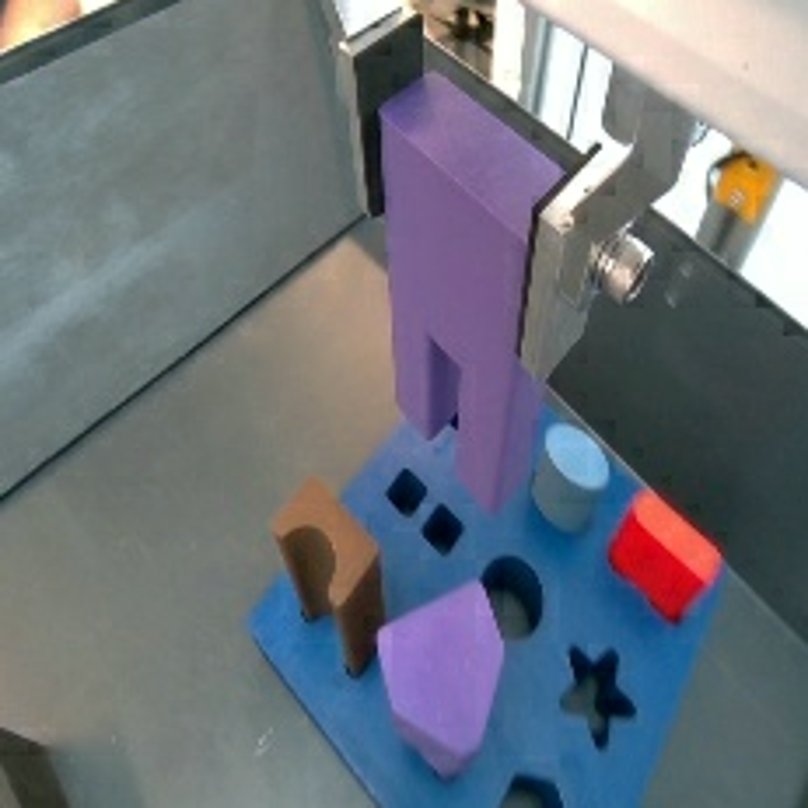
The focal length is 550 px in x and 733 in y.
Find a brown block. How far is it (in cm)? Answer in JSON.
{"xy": [330, 557], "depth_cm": 28.3}
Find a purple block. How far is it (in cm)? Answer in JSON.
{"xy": [442, 659], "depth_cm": 23.9}
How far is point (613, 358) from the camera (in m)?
0.44
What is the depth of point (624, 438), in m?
0.46
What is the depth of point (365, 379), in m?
0.49
